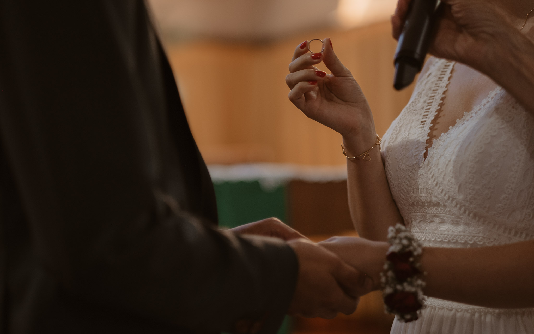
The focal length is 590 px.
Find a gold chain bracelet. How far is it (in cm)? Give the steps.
Position in the image: (365, 153)
Opposite edges: (343, 155), (381, 144)
Size in pixels = √((381 − 343)² + (155 − 144)²) = 40 px
True size ≈ 6.0 cm
Depth = focal length × true size / size in pixels = 590 × 6.0 / 40 = 88.5 cm
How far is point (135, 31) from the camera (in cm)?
64.3
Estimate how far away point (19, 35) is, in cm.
60.3
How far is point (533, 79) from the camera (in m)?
0.740
